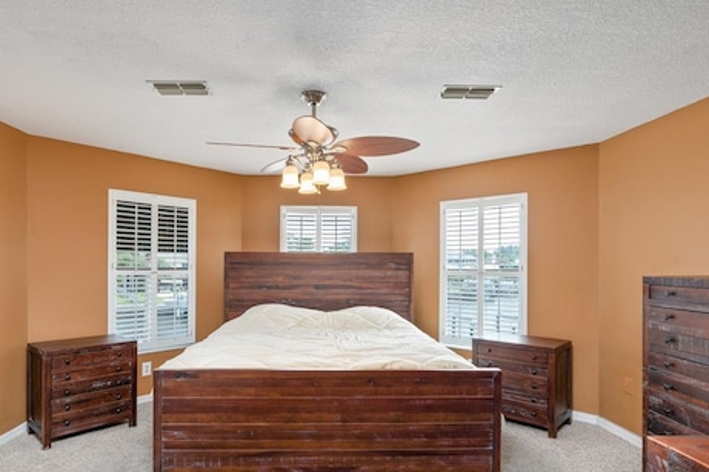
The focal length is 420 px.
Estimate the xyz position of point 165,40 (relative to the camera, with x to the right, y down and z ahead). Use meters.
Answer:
(-0.96, -0.98, 2.09)

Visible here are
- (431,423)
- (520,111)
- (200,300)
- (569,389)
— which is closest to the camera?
(431,423)

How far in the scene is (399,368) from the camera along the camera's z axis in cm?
259

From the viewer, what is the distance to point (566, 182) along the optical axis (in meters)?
4.25

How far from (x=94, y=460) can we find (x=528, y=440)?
3.41 metres

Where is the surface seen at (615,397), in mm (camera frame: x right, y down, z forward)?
(2262, 1427, 3751)

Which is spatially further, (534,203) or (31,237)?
(534,203)

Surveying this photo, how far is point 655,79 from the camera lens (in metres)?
2.76

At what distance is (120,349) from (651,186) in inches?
183

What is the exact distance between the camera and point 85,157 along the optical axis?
3.87 metres

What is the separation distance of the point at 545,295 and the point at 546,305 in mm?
92

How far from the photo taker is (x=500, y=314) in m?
4.53

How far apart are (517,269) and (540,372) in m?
1.15

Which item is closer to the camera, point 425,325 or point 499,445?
point 499,445

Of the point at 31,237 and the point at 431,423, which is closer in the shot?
the point at 431,423

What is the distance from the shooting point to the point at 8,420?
3118 mm

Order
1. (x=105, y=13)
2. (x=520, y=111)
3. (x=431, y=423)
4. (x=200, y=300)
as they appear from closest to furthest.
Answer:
(x=105, y=13), (x=431, y=423), (x=520, y=111), (x=200, y=300)

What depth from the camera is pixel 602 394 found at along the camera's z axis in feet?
12.8

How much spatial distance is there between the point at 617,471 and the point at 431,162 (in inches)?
125

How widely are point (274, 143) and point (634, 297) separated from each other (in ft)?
11.1

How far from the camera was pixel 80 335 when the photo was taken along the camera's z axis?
372 cm

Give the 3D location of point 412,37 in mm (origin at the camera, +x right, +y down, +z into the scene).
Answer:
(275, -974, 2164)

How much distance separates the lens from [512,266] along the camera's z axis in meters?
4.50
